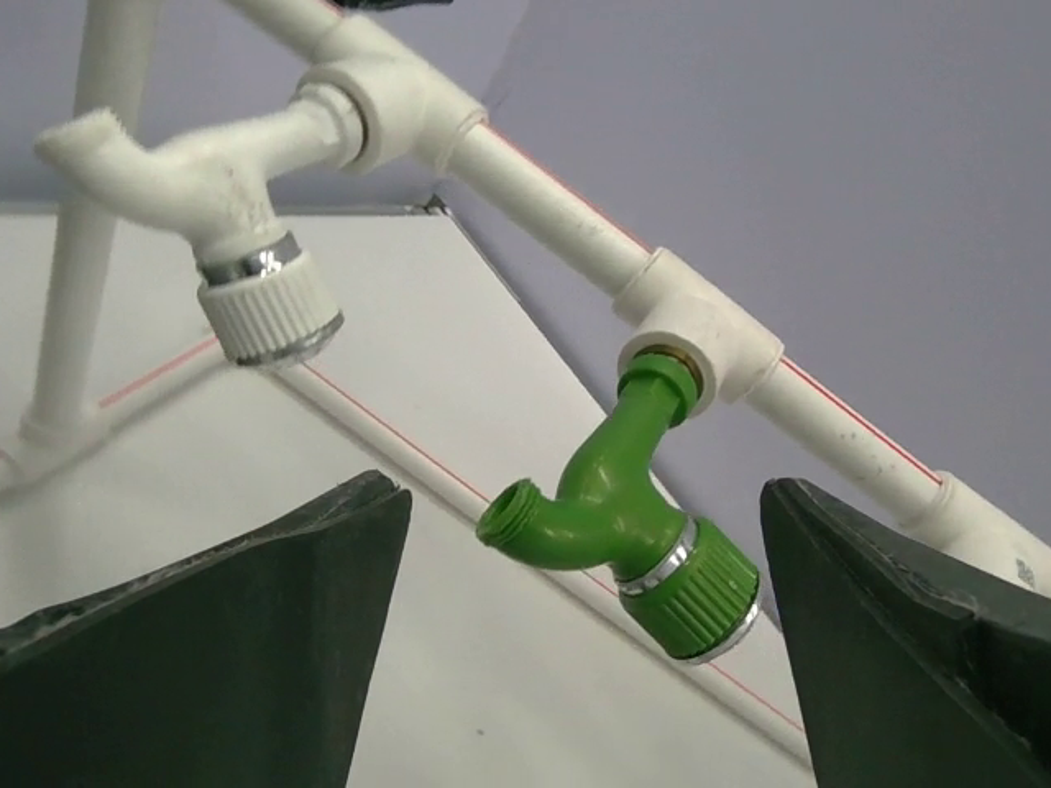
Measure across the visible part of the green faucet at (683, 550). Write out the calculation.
True span ≈ 6.9 cm
Edge pixels: (580, 448), (753, 619)
Span in pixels = sqrt((753 - 580)^2 + (619 - 448)^2) = 243 px
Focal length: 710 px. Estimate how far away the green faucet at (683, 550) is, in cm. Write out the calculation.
Depth = focal length * true span / span in pixels = 710 * 6.9 / 243 = 20.2 cm
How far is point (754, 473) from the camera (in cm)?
74.5
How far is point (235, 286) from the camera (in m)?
0.207
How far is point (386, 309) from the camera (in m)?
0.772
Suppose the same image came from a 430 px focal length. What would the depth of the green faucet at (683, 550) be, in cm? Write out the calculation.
Depth = focal length * true span / span in pixels = 430 * 6.9 / 243 = 12.2 cm
